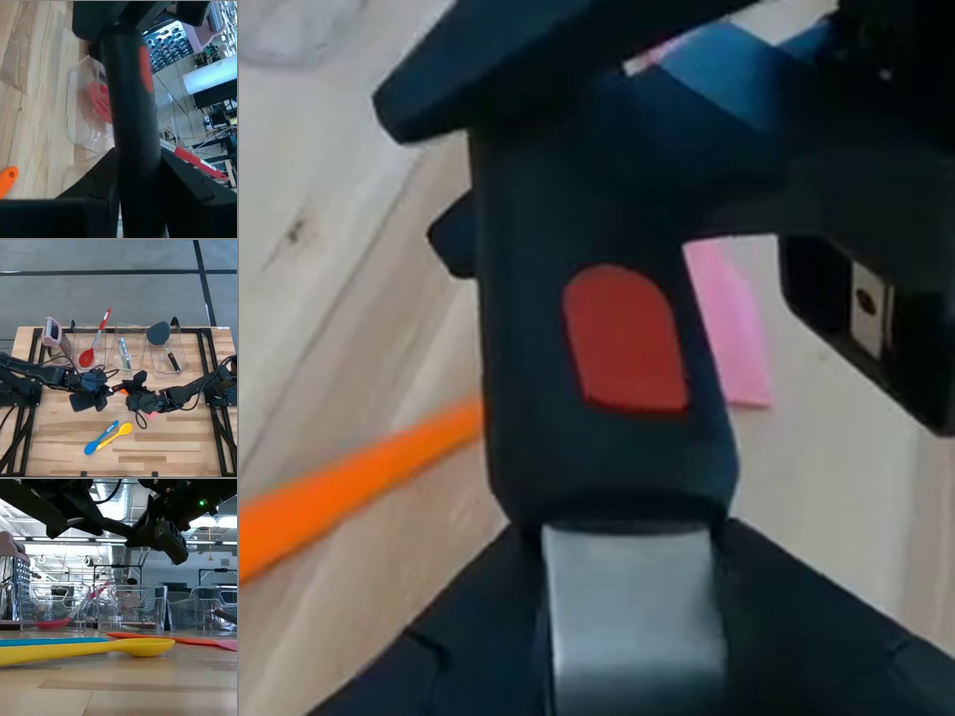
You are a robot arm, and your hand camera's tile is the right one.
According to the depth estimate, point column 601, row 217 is 4.7 in from the camera.
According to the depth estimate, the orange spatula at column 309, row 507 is 10.5 in from the camera.
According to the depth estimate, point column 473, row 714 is 2.4 in from the camera.
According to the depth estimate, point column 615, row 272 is 4.5 in from the camera.
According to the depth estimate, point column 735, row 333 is 14.0 in from the camera.
